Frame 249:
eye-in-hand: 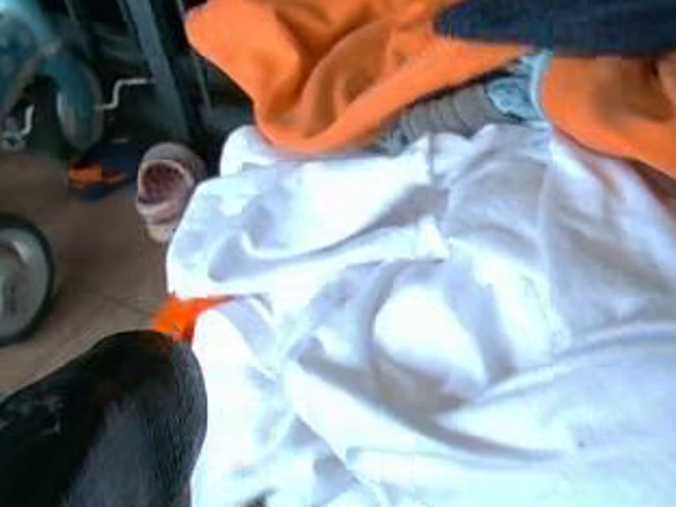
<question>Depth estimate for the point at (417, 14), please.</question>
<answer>It's roughly 16.3 inches from the lens.</answer>
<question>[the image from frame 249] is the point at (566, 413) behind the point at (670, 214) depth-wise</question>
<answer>no</answer>
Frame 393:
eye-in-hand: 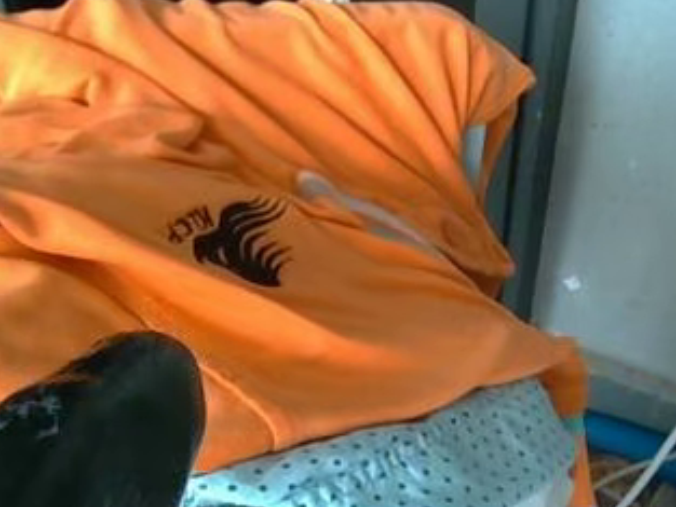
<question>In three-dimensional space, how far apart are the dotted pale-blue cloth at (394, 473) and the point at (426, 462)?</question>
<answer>That's roughly 0.5 inches.</answer>
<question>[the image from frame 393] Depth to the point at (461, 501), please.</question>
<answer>About 8.8 inches.</answer>
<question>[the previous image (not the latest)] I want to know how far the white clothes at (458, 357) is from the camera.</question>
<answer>I'd say 9.3 inches.</answer>
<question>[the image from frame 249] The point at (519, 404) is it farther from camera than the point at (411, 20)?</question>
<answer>no</answer>
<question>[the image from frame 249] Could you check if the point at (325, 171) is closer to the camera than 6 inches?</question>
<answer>no</answer>
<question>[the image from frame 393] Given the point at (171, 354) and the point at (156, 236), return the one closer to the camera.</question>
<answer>The point at (171, 354), I think.</answer>
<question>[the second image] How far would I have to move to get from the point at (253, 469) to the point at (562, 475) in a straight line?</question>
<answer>My estimate is 4.8 inches.</answer>
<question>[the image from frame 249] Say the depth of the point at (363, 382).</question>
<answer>Maybe 9.7 inches.</answer>
